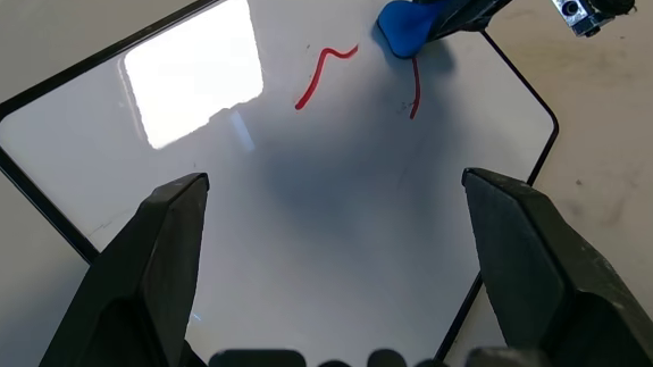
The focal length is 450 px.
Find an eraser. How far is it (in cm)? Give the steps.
Pixel: (407, 25)
Edges: (387, 4), (430, 30)
Span in the image = sqrt((430 - 387)^2 + (30 - 4)^2) = 50 px
Real span: about 3.1 cm
Depth = focal length * real span / span in the image = 450 * 3.1 / 50 = 27.9 cm
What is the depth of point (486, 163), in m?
0.276
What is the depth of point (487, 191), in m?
0.108
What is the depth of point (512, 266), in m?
0.094
